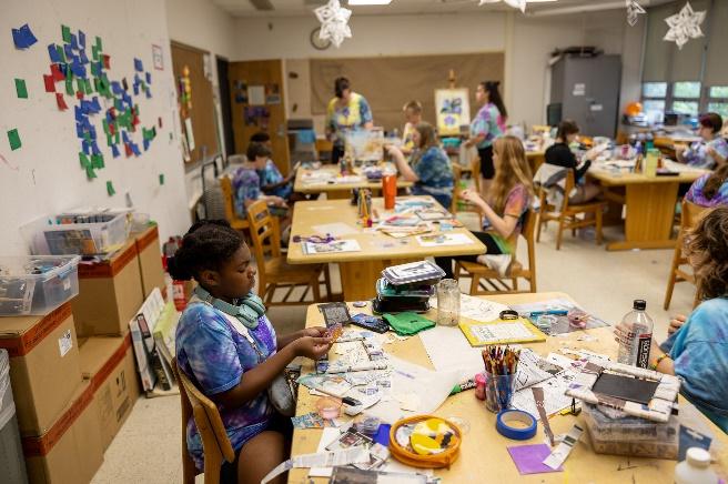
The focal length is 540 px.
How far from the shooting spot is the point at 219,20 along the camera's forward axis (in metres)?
7.88

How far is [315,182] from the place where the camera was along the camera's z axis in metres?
5.07

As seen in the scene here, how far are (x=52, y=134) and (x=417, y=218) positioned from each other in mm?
2143

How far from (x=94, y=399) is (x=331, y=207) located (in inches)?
83.7

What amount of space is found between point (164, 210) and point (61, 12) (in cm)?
189

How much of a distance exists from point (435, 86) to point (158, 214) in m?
6.43

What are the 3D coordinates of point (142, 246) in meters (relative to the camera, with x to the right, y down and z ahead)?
(-1.28, 0.03, 3.12)

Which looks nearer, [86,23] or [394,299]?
[394,299]

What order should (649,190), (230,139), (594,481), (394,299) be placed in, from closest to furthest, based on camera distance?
(594,481) → (394,299) → (649,190) → (230,139)

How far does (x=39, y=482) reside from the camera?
2.05 m

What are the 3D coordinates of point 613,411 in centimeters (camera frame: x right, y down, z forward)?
(59, 40, 129)

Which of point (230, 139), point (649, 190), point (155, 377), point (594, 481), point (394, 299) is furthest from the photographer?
point (230, 139)

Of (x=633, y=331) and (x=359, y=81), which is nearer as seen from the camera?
(x=633, y=331)

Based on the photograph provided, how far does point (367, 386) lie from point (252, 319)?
421mm

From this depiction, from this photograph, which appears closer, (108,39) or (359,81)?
(108,39)

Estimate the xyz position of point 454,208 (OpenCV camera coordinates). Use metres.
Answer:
(0.93, -0.35, 5.56)

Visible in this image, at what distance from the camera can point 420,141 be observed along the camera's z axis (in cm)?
478

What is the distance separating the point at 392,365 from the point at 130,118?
2925 mm

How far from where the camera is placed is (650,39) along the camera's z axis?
9.48 meters

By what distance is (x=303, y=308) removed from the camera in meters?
4.25

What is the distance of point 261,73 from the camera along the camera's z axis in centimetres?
861

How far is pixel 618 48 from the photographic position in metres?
9.71

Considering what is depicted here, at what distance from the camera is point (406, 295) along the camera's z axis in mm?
2119
